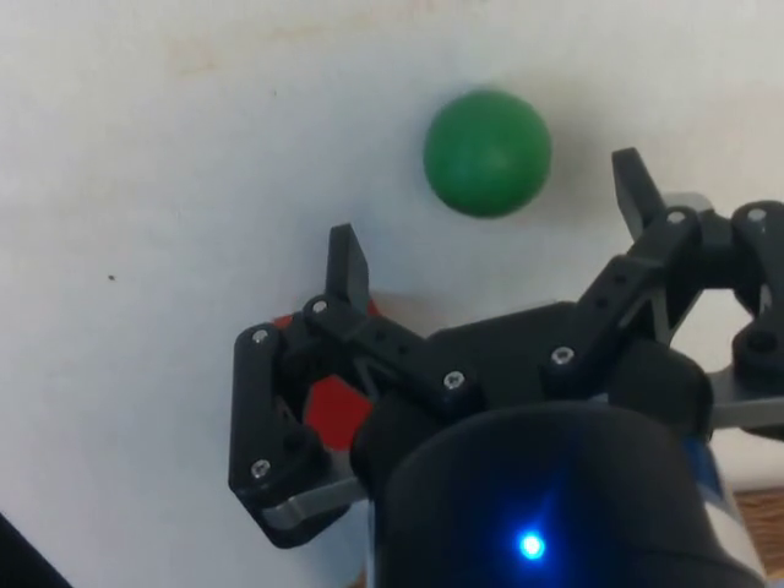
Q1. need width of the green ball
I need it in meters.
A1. 0.04

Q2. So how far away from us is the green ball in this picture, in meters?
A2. 0.24

